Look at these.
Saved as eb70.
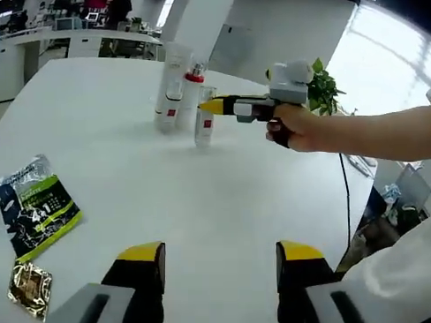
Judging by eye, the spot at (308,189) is four hundred twenty-two millimetres from the camera.
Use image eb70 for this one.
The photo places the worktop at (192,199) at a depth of two hundred seventy-seven millimetres.
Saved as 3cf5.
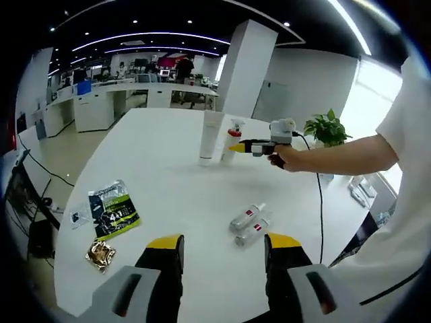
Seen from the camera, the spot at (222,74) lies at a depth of two thousand five hundred seventy-three millimetres.
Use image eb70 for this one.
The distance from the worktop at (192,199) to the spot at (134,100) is three hundred fifty-one millimetres.
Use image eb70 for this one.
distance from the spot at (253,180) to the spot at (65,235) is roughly three hundred thirty-eight millimetres
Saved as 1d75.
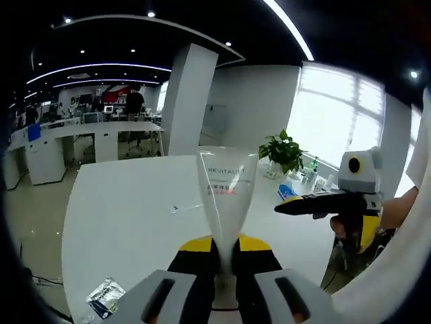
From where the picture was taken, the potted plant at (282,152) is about nine hundred sixty-seven millimetres away.
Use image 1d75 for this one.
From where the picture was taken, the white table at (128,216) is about four hundred eight millimetres away.
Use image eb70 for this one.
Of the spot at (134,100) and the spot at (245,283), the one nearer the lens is the spot at (245,283).
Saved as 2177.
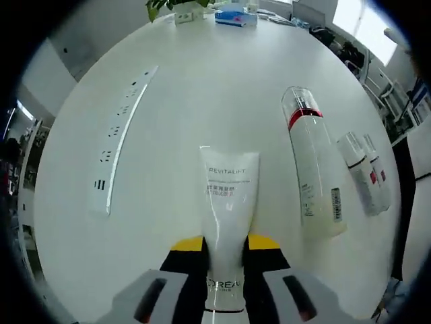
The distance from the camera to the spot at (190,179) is one hundred forty-one millimetres.
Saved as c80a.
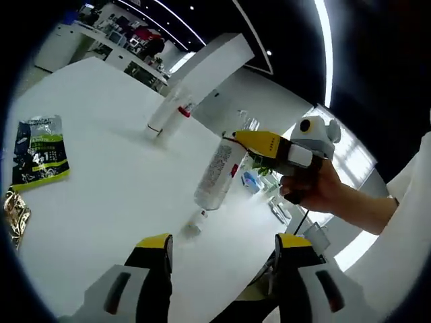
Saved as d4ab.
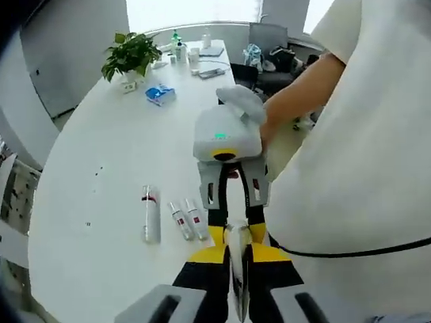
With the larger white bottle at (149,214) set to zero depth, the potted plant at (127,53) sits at two hundred sixty millimetres.
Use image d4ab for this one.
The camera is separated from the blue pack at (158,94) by seven hundred thirteen millimetres.
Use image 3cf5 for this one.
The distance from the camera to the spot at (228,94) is two thousand four hundred forty-eight millimetres.
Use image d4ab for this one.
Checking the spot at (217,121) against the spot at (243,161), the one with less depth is the spot at (217,121).
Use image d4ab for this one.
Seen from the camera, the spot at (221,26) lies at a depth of one thousand six hundred millimetres.
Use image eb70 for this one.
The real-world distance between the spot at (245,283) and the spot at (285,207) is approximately one hundred eighty-five millimetres.
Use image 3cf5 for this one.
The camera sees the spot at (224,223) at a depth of three hundred fourteen millimetres.
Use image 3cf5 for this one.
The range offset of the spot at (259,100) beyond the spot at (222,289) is three thousand eighty-three millimetres.
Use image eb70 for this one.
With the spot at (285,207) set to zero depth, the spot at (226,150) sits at eighty-four millimetres.
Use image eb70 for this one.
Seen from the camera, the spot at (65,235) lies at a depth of one hundred fifty-five millimetres.
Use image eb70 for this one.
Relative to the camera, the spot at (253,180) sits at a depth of three hundred seventy-two millimetres.
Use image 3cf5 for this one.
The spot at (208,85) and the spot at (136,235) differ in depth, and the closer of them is the spot at (136,235).
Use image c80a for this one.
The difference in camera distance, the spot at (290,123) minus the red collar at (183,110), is two thousand forty-six millimetres.
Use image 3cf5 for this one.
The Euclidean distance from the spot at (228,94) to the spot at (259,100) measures one thousand two hundred forty-three millimetres.
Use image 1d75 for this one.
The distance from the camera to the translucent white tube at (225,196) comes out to one hundred fifteen millimetres.
